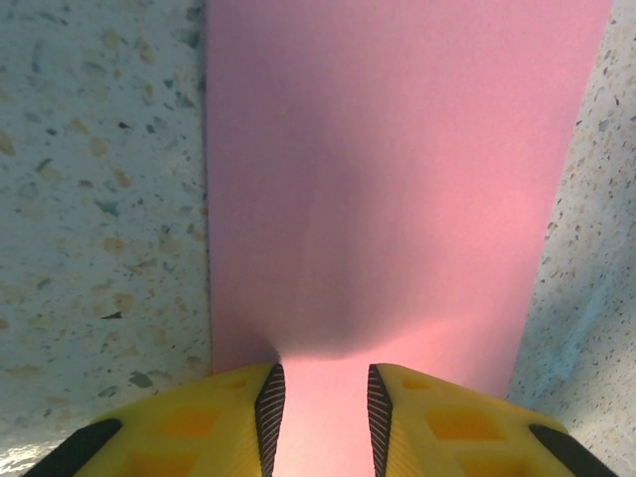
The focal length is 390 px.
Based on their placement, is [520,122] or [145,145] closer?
[145,145]

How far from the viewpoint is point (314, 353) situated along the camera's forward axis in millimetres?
95

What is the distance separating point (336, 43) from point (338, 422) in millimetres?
96

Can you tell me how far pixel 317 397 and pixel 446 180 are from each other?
0.07 metres

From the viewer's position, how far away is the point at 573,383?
17.4 cm

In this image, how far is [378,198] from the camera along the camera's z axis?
0.09 m

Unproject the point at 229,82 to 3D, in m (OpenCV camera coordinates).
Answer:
(-0.015, -0.025, 0.063)

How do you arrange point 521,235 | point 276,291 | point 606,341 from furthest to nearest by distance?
1. point 606,341
2. point 521,235
3. point 276,291

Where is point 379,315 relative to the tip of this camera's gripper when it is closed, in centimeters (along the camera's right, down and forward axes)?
(1.5, -1.4, 0.7)

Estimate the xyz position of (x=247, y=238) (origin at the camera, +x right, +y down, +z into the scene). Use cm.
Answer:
(-1.4, 0.0, 7.6)

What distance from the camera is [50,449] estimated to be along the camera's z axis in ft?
0.24

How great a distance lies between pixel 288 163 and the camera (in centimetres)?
7.3

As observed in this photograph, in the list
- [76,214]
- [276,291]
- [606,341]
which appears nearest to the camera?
[76,214]

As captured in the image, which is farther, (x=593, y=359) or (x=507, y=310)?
(x=593, y=359)

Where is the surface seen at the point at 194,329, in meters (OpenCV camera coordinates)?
(-0.025, 0.018, 0.078)

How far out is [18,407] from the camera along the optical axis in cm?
6.8

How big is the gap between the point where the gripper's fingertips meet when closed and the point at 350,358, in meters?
0.01

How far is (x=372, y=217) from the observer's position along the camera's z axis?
3.42 inches

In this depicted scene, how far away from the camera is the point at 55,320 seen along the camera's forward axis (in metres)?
0.07

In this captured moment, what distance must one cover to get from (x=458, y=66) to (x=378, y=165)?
1.07 inches

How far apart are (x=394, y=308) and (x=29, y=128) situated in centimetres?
8.4

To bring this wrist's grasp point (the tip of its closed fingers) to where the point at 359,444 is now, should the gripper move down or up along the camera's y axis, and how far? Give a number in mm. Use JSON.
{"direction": "down", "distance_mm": 29}

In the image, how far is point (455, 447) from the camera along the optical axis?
57mm

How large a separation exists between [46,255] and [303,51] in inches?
2.13

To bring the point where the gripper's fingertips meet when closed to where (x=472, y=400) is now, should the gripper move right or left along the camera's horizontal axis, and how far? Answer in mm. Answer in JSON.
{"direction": "right", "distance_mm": 27}

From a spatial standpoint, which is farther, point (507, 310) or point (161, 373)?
point (507, 310)
